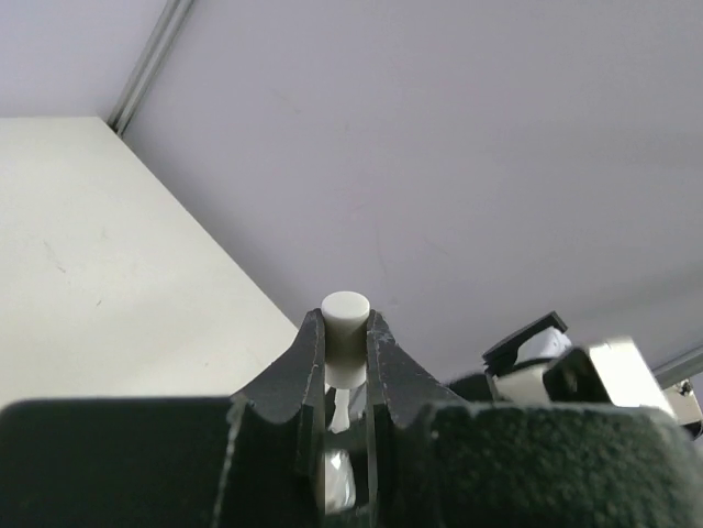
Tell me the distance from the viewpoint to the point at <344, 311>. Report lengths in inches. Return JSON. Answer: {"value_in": 5}
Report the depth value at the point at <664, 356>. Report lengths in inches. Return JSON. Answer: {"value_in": 27}
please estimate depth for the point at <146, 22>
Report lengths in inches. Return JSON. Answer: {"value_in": 30}
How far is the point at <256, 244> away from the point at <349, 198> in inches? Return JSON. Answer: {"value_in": 9}
